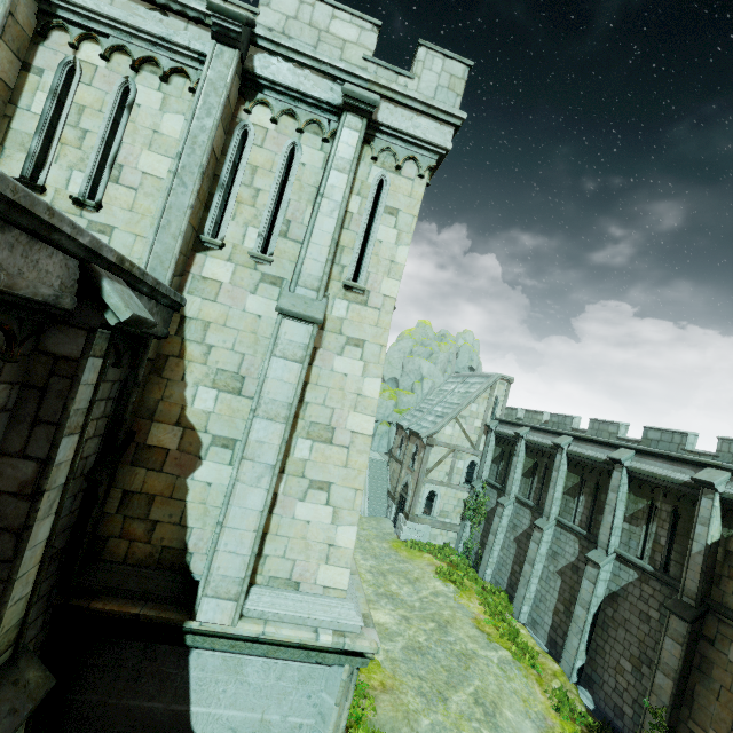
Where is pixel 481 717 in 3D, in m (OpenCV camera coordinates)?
(3.74, 11.41, 11.91)

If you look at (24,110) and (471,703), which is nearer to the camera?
(24,110)

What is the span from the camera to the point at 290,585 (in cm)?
681

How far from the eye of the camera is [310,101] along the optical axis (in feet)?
24.2

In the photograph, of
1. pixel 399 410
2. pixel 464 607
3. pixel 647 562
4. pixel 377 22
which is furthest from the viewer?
pixel 399 410

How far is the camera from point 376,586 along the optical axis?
746 inches

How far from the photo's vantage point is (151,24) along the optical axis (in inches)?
269

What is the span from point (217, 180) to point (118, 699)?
931 cm

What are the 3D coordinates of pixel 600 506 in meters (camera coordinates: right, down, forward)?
(10.88, 6.52, 17.03)

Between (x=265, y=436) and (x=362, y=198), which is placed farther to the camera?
(x=362, y=198)

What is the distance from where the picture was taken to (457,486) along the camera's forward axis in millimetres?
27016

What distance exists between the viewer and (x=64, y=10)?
6695 millimetres

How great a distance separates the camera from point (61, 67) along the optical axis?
6.72m

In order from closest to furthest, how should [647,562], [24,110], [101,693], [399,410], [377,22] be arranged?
[101,693] < [24,110] < [377,22] < [647,562] < [399,410]

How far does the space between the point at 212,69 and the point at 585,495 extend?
21.3 metres

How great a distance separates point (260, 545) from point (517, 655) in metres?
14.8

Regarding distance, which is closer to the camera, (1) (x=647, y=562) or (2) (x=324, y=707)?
(2) (x=324, y=707)

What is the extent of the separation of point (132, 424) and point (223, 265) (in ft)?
11.1

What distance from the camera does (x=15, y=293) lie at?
10.5ft

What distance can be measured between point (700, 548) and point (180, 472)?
16414mm

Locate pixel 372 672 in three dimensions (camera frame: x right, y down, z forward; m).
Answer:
(0.21, 10.45, 12.50)

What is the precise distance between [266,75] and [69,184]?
13.9ft

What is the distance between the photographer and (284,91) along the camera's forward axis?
287 inches
